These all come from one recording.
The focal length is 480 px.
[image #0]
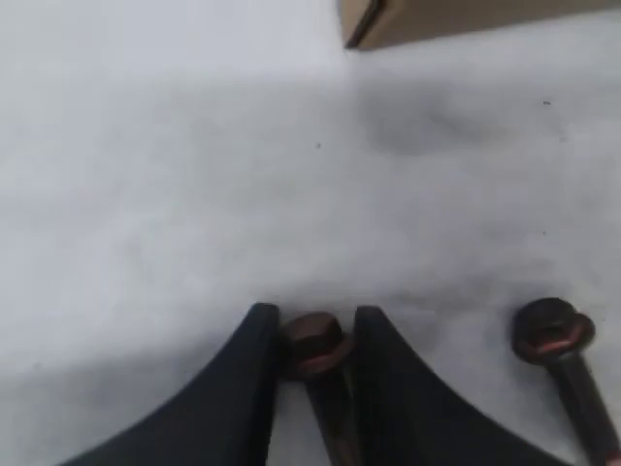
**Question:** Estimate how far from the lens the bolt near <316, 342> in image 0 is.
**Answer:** I'd estimate 110 millimetres.

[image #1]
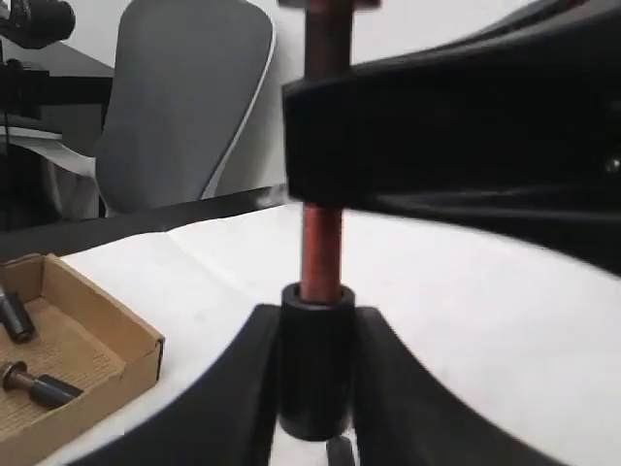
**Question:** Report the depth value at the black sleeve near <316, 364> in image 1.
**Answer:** 104 millimetres or so.

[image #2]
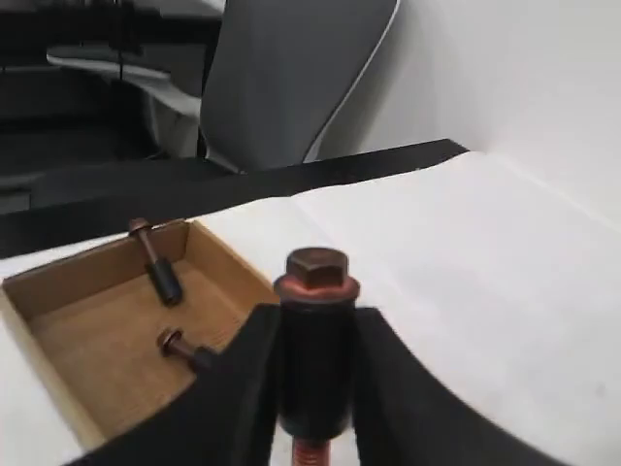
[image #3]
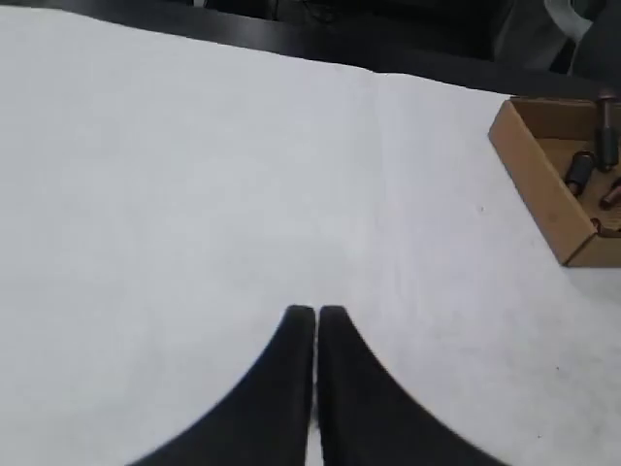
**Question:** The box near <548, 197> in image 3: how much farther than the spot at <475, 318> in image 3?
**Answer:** 58 millimetres farther.

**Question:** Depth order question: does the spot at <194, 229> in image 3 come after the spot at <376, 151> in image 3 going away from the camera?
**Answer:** No.

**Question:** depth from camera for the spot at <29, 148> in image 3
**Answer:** Its depth is about 338 millimetres.

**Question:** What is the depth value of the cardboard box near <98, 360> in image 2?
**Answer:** About 328 millimetres.

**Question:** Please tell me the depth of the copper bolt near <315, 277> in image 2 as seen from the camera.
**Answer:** Somewhere near 107 millimetres.

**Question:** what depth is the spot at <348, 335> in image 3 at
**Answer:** It's 98 millimetres away.

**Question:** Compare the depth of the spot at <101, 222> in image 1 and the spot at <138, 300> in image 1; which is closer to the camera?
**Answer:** The closer one is the spot at <138, 300> in image 1.

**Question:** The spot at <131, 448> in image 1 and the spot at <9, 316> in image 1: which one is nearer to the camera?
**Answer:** Closer: the spot at <131, 448> in image 1

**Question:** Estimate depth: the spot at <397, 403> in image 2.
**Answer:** That's 76 millimetres.

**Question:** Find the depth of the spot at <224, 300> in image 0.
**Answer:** Estimated at 122 millimetres.

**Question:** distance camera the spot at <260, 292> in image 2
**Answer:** Around 372 millimetres.

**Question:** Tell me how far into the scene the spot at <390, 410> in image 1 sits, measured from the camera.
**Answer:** The camera is 74 millimetres from the spot at <390, 410> in image 1.

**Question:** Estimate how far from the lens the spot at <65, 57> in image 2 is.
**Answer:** Roughly 1034 millimetres from the viewpoint.

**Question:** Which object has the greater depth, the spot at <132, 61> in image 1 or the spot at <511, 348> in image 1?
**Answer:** The spot at <132, 61> in image 1 sits farther back.

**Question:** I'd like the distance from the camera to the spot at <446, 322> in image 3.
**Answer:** Around 302 millimetres.

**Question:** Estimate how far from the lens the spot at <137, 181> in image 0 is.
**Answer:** Around 119 millimetres.

